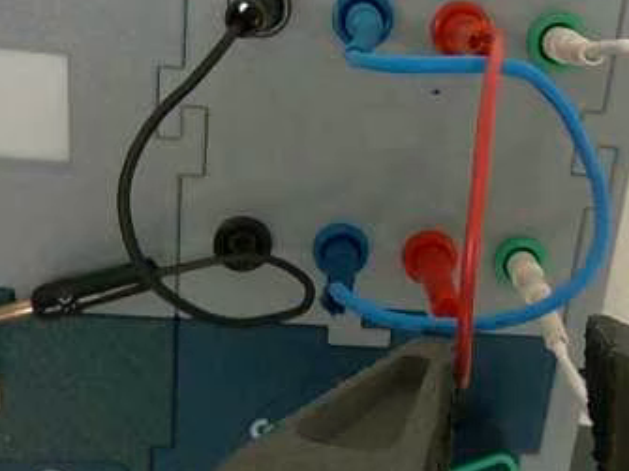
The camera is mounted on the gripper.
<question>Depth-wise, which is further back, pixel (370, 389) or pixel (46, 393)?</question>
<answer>pixel (46, 393)</answer>
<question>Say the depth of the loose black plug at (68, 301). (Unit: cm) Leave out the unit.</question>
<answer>20.5</answer>
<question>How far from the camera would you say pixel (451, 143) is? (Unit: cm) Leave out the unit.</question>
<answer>19.2</answer>
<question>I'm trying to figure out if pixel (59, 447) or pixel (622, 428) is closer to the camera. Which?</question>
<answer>pixel (622, 428)</answer>
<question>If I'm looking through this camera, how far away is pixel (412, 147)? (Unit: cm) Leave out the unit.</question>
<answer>19.2</answer>
